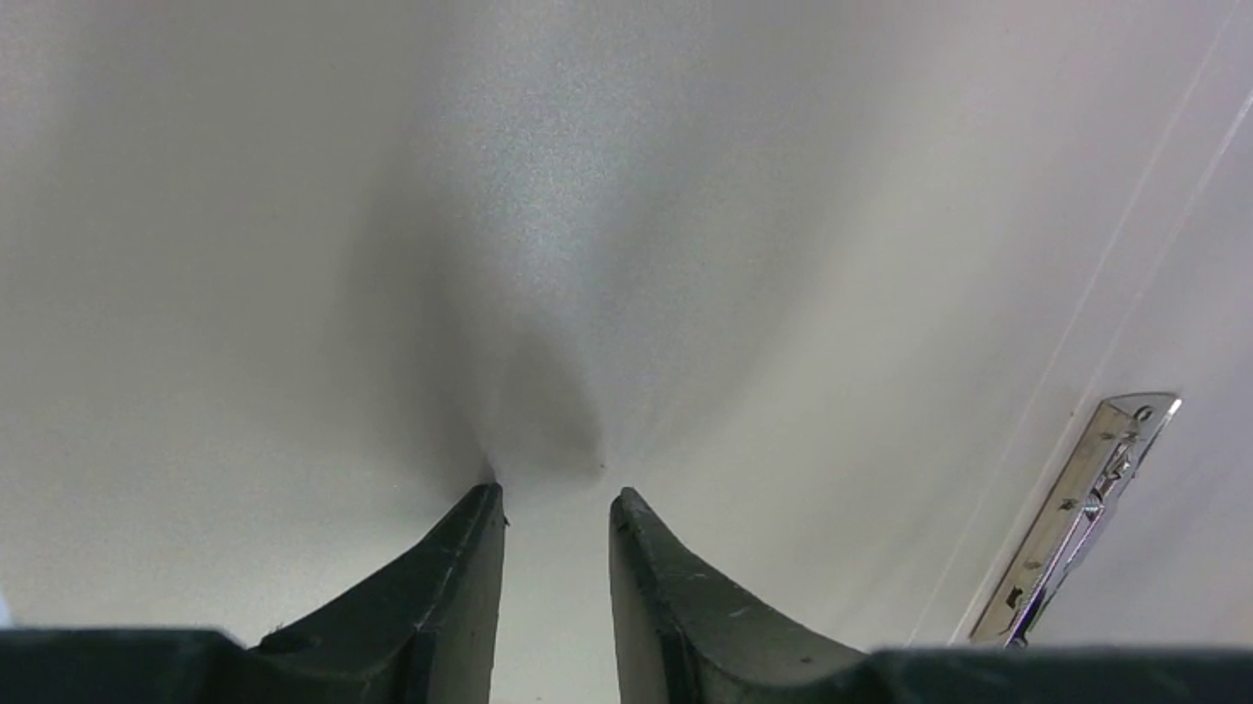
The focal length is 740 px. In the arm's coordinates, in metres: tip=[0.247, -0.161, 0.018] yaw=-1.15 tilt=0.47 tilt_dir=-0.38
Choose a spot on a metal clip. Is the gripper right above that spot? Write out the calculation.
Metal clip: at (1127, 422)
Spot straight below the gripper: (542, 494)
Gap right in the image ≈ 0.187 m
Gap up in the image ≈ -0.022 m (measured parallel to the ground, though from here the point appears above the landing spot)
Image right, in the arm's axes = (cos(yaw), sin(yaw)) = (cos(-1.15), sin(-1.15)) = (0.408, -0.913)
Image up, in the arm's axes = (-sin(yaw), cos(yaw)) = (0.913, 0.408)
Move = gap right * image right + gap up * image up = 0.187 * (0.408, -0.913) + (-0.022) * (0.913, 0.408) = (0.056, -0.180) m
Target = tip + move = (0.247, -0.161) + (0.056, -0.180) = (0.303, -0.341) m
Distance to move = sqrt(0.056^2 + (-0.180)^2) = 0.189 m
Lined up (within 0.02 m)? 0.189 >= 0.02, so no
